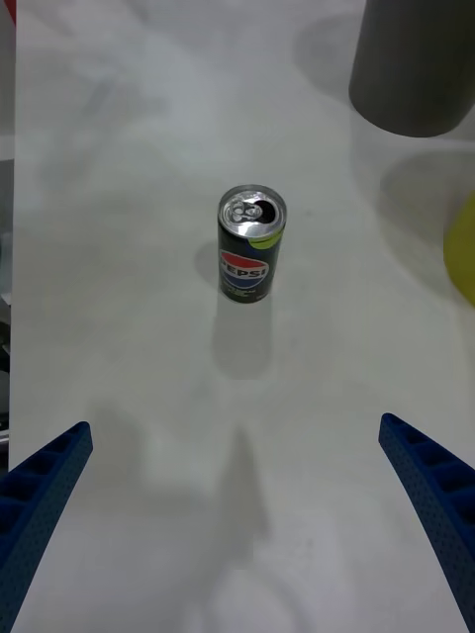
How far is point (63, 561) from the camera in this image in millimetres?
270

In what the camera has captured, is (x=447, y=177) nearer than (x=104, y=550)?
No

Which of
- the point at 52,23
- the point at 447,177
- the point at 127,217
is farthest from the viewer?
the point at 52,23

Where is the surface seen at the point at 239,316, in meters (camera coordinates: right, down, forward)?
(0.006, -0.002, 0.360)

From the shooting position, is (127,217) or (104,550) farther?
(127,217)

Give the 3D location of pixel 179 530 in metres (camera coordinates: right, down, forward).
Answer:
(-0.039, 0.154, 0.281)

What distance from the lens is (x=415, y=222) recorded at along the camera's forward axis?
1.373ft

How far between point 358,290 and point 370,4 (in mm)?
312

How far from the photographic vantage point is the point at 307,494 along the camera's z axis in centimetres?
29.6

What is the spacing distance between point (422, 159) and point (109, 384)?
0.432m

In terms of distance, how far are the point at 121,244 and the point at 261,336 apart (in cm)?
16.9

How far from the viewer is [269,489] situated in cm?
29.6

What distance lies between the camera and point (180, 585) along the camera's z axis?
0.873ft

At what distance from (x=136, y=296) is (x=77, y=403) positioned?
10.8 centimetres

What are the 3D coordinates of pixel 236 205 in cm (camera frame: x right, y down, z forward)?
(0.2, -8.5, 28.9)

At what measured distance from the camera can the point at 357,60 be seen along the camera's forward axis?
0.469 m

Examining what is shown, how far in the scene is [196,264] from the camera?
0.383 m

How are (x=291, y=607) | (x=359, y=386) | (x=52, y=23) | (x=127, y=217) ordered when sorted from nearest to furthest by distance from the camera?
1. (x=291, y=607)
2. (x=359, y=386)
3. (x=127, y=217)
4. (x=52, y=23)

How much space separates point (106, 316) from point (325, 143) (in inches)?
12.89

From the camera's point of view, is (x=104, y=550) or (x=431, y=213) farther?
(x=431, y=213)

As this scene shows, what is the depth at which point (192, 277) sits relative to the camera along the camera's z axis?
37.7 cm

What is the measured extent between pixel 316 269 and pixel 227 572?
0.886ft

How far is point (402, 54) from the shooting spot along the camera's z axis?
0.406 meters
